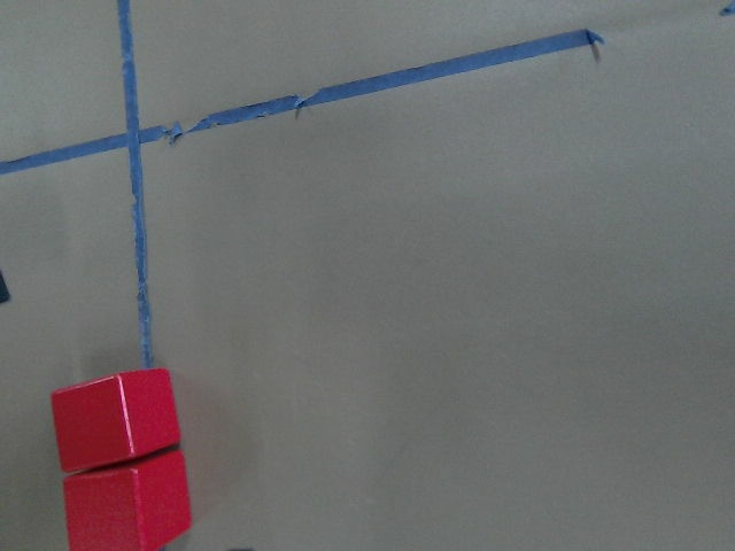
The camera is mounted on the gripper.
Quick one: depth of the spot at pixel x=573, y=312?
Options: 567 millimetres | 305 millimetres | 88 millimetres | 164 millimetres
305 millimetres
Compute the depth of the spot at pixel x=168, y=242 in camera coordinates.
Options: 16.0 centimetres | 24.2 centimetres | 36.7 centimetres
36.7 centimetres
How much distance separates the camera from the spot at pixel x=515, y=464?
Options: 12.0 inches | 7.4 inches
12.0 inches
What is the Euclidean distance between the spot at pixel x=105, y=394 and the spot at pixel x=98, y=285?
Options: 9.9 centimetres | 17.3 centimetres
9.9 centimetres
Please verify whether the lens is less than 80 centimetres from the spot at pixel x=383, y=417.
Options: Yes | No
Yes
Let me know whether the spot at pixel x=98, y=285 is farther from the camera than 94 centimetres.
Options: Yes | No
No
